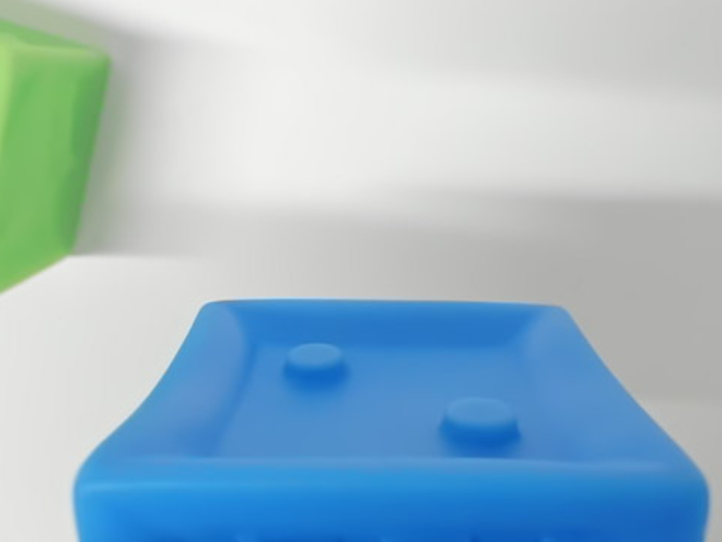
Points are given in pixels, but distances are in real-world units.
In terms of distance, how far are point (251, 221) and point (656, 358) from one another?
12.0 cm

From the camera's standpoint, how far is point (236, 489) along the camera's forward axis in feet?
0.23

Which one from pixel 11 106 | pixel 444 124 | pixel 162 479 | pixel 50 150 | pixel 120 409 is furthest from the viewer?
pixel 120 409

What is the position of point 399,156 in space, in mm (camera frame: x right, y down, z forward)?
(10, -30, 203)

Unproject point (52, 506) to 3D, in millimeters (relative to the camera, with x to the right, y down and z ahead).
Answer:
(-93, 71, 232)

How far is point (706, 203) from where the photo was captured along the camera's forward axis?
203mm

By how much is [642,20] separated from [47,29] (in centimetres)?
14.9

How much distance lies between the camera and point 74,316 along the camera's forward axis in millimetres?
218

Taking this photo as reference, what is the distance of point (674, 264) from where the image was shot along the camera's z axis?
0.679ft

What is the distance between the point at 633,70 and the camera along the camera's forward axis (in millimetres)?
196

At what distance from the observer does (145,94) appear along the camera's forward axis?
0.20 meters

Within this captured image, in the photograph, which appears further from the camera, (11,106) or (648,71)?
(648,71)

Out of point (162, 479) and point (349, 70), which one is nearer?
point (162, 479)

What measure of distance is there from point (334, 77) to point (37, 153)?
0.240 ft

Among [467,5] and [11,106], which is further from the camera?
[467,5]

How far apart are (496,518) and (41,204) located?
148mm

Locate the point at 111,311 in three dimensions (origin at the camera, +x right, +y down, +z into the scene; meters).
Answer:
(-0.069, 0.012, 0.217)

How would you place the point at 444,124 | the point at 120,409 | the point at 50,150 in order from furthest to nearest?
the point at 120,409 → the point at 444,124 → the point at 50,150

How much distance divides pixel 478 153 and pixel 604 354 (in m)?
0.07

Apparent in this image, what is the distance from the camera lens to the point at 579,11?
19.4 cm

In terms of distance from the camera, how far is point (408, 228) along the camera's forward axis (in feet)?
0.68

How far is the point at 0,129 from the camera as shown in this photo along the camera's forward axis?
15.6cm

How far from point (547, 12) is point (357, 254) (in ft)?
0.26
